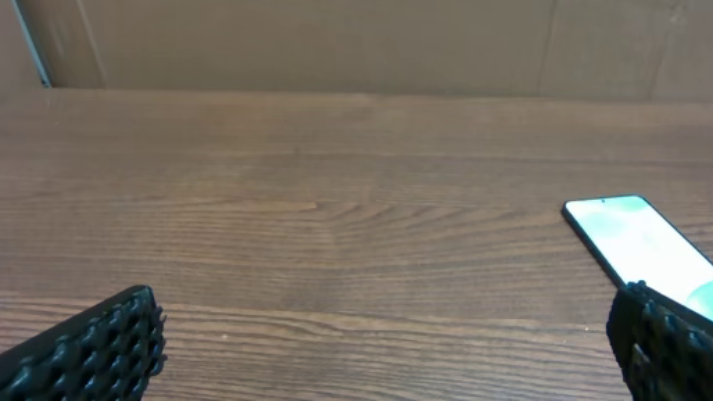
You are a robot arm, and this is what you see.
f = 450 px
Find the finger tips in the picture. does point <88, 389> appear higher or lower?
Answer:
Lower
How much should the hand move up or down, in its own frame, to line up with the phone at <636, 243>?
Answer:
142 millimeters down
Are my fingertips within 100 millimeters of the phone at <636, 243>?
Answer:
No
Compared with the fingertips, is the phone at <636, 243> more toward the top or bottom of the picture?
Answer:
Top
